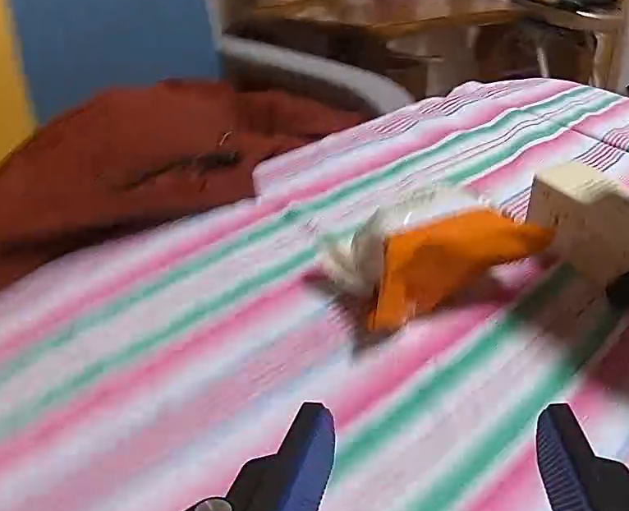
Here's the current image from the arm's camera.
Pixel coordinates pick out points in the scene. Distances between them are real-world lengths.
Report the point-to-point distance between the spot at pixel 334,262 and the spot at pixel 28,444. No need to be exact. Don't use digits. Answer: Nine inches.
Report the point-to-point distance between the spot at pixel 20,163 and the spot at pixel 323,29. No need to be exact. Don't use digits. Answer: Twenty-seven inches.
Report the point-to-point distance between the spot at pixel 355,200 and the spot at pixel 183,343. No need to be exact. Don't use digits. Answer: Seven inches.
